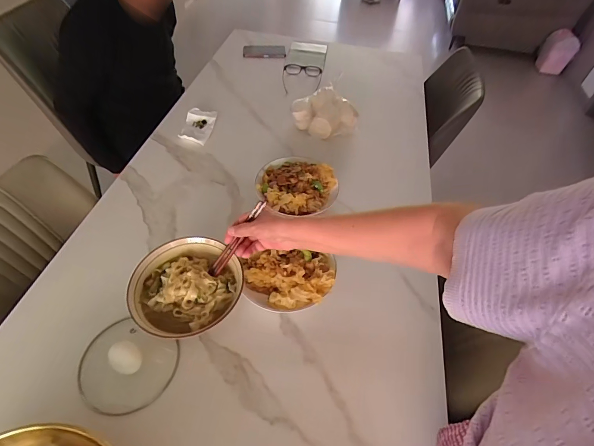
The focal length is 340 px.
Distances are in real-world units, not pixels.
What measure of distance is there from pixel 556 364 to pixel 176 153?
895 mm

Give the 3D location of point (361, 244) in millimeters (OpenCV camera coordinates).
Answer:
(90, 30, 472)

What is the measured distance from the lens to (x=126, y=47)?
3.667ft

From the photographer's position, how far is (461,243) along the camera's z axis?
1.164 feet

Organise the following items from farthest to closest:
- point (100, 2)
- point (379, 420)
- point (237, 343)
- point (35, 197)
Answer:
point (100, 2) > point (35, 197) > point (237, 343) > point (379, 420)

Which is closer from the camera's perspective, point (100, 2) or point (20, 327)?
point (20, 327)

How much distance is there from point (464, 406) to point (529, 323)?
40.3 centimetres

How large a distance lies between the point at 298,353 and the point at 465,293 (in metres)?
0.349

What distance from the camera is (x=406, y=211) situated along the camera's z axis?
1.466 ft

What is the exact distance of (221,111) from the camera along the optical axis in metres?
1.033

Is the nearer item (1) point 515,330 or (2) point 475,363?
(1) point 515,330

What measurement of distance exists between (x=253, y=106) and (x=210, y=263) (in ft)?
2.030

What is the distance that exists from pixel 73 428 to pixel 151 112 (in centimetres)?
107.3

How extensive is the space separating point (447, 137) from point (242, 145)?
64.2 centimetres

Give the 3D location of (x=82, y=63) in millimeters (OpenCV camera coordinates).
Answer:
(-672, -499, 1052)

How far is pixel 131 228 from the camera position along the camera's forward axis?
75.0cm

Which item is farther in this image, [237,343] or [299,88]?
[299,88]

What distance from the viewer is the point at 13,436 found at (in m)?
0.437

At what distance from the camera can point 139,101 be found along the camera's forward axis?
3.926ft

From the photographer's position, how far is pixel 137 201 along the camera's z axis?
0.803m

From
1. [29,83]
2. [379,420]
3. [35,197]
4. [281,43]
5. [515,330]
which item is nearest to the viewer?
[515,330]

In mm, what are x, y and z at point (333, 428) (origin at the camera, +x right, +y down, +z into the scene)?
(57, 318, 522)

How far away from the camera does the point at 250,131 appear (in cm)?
103.0
